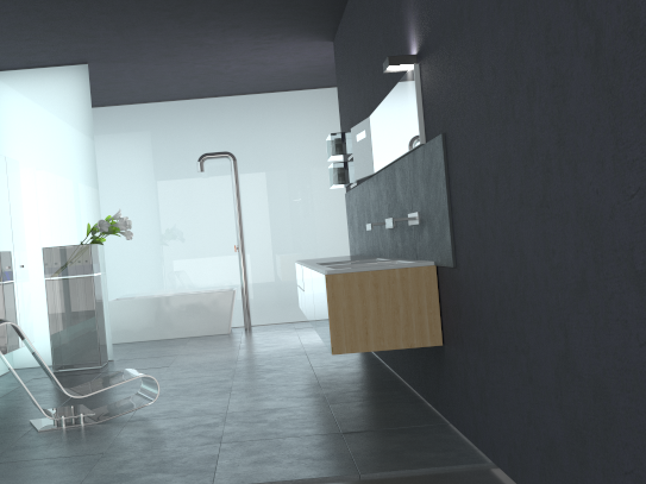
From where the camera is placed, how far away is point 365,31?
32.3 ft

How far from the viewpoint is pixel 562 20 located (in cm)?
386

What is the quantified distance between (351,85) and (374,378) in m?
3.57

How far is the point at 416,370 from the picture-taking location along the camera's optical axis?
8.38m

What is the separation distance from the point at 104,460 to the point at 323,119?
11.2 m

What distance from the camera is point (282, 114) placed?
1721 cm

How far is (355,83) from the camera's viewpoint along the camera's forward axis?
1119 cm

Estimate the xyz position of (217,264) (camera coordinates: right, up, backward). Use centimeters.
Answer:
(-173, -37, -1713)

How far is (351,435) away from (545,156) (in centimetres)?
319

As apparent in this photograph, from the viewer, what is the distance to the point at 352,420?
7.46 meters

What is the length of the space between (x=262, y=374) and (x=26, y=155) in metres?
4.72

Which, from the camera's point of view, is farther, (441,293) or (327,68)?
(327,68)

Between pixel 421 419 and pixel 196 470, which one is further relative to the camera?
pixel 421 419

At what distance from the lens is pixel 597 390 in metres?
3.81

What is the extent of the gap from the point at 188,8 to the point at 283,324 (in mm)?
7310

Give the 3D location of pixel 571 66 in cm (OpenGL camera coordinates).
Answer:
(88, 62, -380)

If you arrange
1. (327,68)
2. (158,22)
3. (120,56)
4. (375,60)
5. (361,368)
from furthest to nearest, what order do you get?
(327,68) > (120,56) > (158,22) > (361,368) > (375,60)

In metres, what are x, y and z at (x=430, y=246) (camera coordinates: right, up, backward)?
(0.71, -0.03, -7.11)

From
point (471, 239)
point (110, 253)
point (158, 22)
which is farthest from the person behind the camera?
point (110, 253)

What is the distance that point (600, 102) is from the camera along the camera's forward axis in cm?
353

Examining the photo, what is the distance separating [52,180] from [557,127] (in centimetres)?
1012

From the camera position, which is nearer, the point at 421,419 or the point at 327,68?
the point at 421,419

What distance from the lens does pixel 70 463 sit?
668cm
